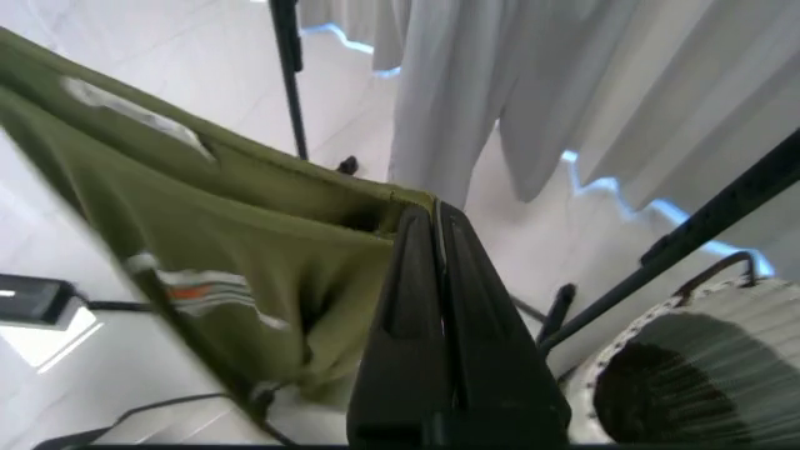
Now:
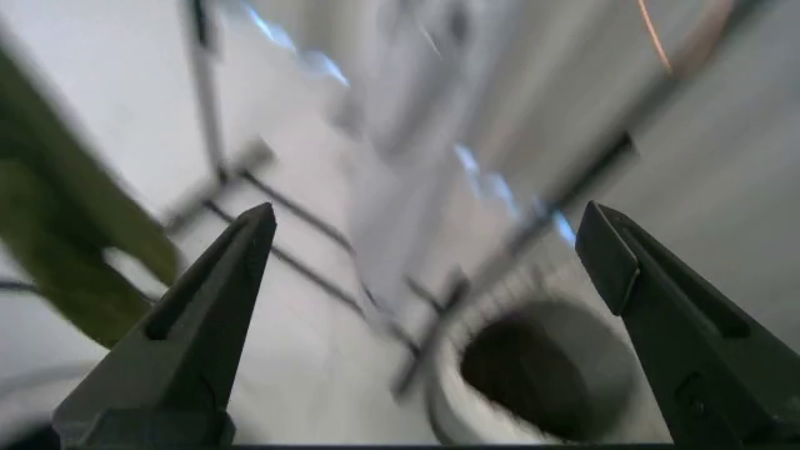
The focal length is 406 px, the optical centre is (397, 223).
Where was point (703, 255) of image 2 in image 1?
out of view
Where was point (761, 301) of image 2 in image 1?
out of view
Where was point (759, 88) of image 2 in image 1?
out of view
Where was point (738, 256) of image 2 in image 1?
out of view
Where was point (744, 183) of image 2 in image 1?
out of view
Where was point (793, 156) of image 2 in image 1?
out of view
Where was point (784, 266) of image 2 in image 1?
out of view
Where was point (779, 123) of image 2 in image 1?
out of view
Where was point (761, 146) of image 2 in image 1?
out of view
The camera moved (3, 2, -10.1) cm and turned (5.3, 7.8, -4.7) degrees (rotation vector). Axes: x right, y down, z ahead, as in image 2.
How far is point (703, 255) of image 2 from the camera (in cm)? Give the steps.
Same point in image 1: out of view, so can't triangulate
Depth by eye ≈ 113.6 cm
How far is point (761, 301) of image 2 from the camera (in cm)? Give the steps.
Same point in image 1: out of view, so can't triangulate
Depth by eye ≈ 108.9 cm
